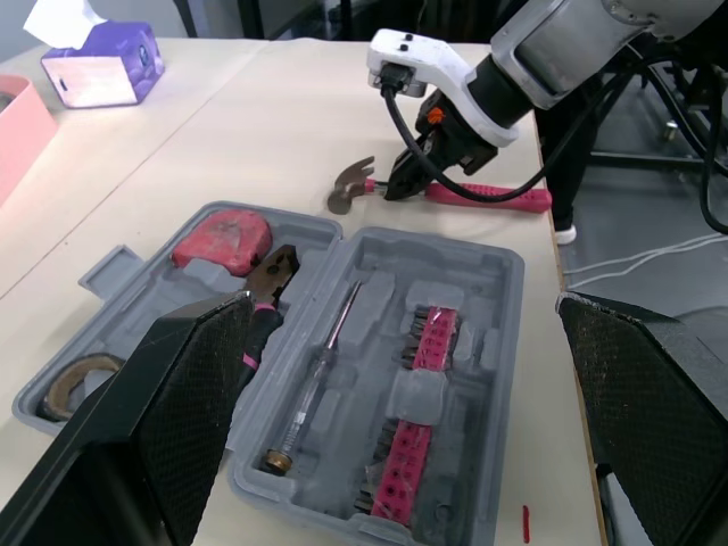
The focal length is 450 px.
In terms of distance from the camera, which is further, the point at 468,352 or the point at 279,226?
the point at 279,226

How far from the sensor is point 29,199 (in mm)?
410

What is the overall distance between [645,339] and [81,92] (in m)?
0.634

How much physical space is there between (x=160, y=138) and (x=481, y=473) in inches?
18.06

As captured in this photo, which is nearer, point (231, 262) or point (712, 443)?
point (712, 443)

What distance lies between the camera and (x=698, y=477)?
0.060 meters

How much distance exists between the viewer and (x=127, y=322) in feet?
0.921

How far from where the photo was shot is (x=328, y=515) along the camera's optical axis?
189mm

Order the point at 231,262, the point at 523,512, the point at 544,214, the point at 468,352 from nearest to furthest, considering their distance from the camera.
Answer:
the point at 523,512 → the point at 468,352 → the point at 231,262 → the point at 544,214

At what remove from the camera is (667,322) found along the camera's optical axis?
0.074m

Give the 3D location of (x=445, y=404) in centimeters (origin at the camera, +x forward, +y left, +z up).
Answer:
(23.2, -4.2, -6.9)

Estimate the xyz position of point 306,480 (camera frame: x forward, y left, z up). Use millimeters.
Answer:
(209, 27, -98)

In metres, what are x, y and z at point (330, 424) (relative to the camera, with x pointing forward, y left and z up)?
(0.229, 0.017, -0.078)

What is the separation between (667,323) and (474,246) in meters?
0.239

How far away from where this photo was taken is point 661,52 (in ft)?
0.888

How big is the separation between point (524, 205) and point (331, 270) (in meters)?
0.177

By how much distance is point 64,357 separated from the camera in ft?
0.837

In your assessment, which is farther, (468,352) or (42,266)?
(42,266)

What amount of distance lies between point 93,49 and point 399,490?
0.572m

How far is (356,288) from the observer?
29.2cm

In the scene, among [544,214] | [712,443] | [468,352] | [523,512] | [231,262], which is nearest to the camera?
[712,443]

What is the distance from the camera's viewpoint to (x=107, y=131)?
0.505 meters

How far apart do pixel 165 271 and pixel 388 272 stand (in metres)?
0.154
